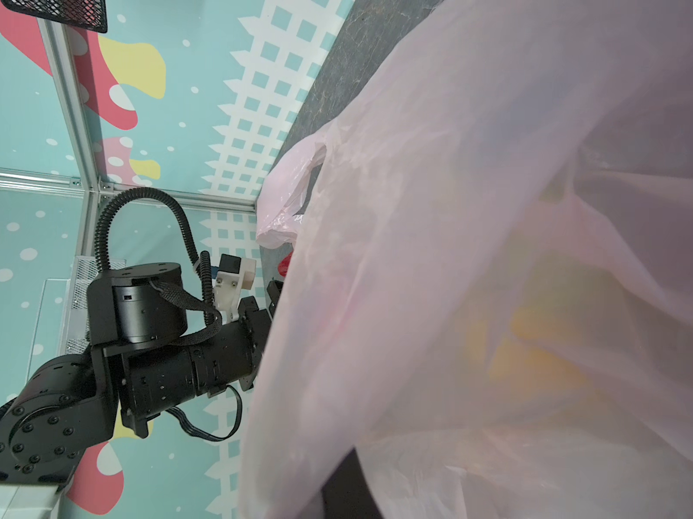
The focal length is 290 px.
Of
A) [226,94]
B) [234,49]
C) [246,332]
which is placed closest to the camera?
[246,332]

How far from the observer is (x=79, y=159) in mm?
598

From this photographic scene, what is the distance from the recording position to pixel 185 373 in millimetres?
258

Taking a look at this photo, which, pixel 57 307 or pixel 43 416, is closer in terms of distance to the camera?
pixel 43 416

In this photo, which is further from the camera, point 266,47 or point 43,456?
point 266,47

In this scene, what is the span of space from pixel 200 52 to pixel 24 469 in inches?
23.30

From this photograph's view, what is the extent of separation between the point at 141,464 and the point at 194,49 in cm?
77.8

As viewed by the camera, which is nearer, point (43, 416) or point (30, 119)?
point (43, 416)

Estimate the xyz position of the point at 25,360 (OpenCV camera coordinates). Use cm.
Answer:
(-64.9, 19.3, 54.2)

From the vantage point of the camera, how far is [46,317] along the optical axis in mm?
578

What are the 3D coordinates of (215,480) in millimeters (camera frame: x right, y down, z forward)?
(-296, 462, 642)

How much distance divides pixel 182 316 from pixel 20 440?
0.125 metres

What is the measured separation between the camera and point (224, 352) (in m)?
0.282

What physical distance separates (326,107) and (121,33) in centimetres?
36.3

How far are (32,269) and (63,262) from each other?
5.4 centimetres

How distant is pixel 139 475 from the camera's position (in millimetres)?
576

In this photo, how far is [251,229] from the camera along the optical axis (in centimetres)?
92.7

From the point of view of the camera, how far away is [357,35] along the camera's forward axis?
452 millimetres

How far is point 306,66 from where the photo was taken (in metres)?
0.579

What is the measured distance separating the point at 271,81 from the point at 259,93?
0.130ft

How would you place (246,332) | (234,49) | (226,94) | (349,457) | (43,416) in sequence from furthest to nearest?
(226,94), (234,49), (246,332), (43,416), (349,457)

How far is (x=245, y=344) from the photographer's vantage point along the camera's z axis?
0.296m

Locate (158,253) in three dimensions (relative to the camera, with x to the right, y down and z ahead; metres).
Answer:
(-0.514, -0.015, 0.753)
